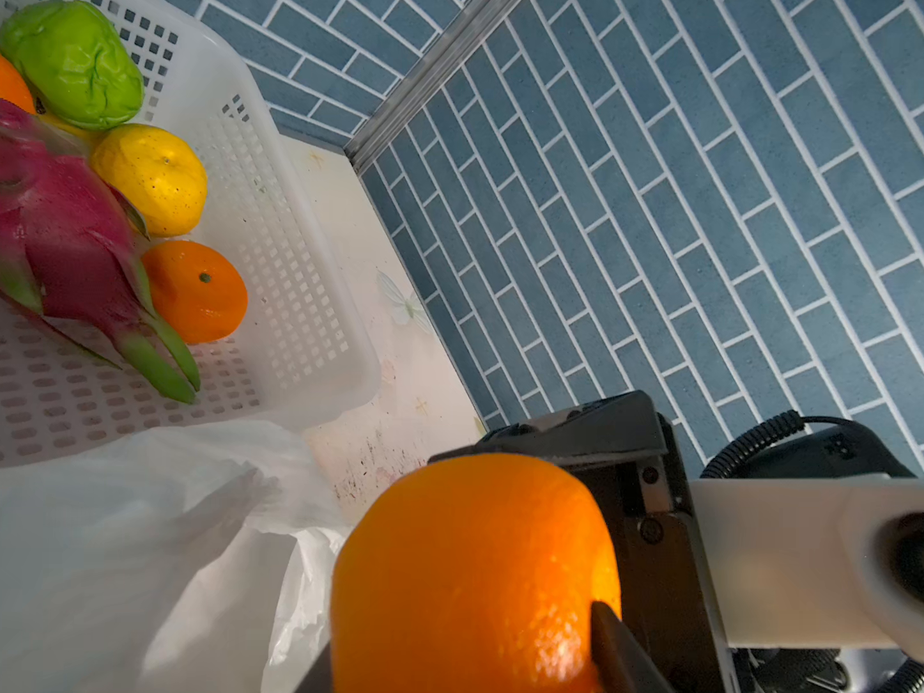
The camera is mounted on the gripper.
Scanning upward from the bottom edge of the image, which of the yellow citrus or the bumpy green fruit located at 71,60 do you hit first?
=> The yellow citrus.
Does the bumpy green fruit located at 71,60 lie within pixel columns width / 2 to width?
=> No.
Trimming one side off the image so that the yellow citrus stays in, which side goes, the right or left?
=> Right.
